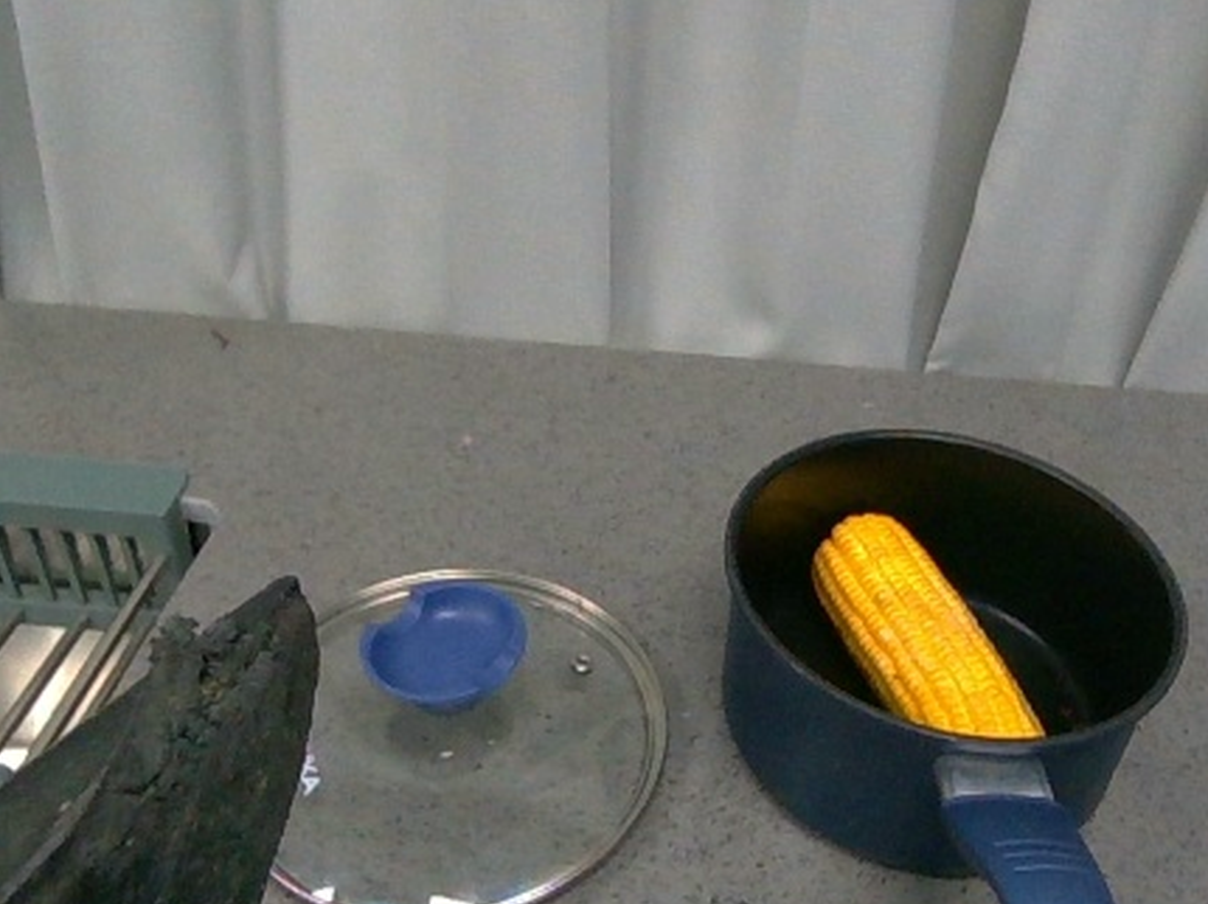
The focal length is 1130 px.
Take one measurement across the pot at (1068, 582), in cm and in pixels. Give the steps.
True size ≈ 13.6 cm
Edge pixels: (743, 752), (1122, 752)
Size in the image = 1122 - 743 = 379 px
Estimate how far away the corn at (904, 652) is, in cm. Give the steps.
True size ≈ 4.8 cm
Edge pixels: (866, 678), (969, 609)
Size in the image = sqrt((969 - 866)^2 + (678 - 609)^2) = 124 px
Distance from the camera = focal length * true size / size in the image = 1130 * 4.8 / 124 = 43.7 cm
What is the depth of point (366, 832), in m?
0.405
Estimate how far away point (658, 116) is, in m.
0.634
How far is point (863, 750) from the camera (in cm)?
37.0
